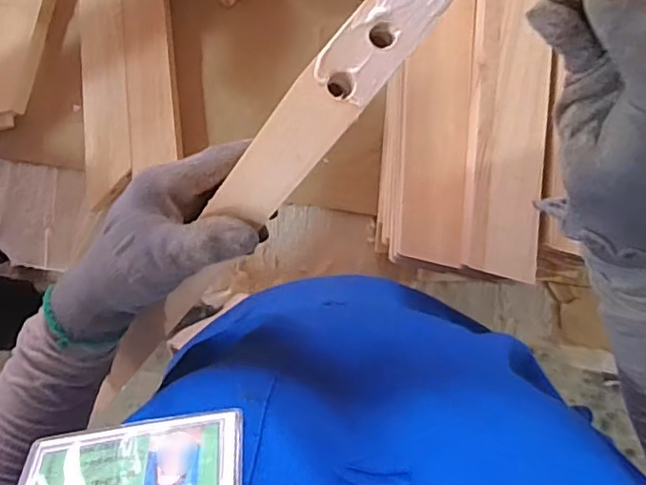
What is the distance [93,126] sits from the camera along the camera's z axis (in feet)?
2.040

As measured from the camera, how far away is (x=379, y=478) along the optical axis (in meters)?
0.252

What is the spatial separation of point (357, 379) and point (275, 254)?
35.7cm

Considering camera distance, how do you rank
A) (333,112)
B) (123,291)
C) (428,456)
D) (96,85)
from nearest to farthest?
(333,112) < (428,456) < (123,291) < (96,85)

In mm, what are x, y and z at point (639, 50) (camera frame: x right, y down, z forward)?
(127, -79, 235)

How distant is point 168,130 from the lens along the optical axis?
0.624 m

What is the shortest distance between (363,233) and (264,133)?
410mm

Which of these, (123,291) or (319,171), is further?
(319,171)

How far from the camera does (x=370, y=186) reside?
63.4 centimetres

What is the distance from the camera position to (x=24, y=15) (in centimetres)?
62.7

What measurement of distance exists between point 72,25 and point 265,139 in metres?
0.523

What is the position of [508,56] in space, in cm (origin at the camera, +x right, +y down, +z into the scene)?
(13.3, -13.6, 41.4)

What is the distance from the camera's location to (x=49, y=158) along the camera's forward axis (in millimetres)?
650

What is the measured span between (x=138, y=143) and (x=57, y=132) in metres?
0.111

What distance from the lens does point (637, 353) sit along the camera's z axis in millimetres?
325

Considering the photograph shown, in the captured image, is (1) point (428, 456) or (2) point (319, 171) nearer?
(1) point (428, 456)

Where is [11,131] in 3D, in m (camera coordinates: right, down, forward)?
(-0.375, -0.134, 0.646)

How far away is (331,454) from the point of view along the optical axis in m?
0.261

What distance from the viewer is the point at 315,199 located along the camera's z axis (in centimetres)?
65.2

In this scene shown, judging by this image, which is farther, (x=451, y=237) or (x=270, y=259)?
(x=270, y=259)

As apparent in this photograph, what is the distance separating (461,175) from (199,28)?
0.374 meters

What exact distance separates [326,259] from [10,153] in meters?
0.401

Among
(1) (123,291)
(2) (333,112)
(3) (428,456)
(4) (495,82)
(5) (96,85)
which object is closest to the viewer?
(2) (333,112)
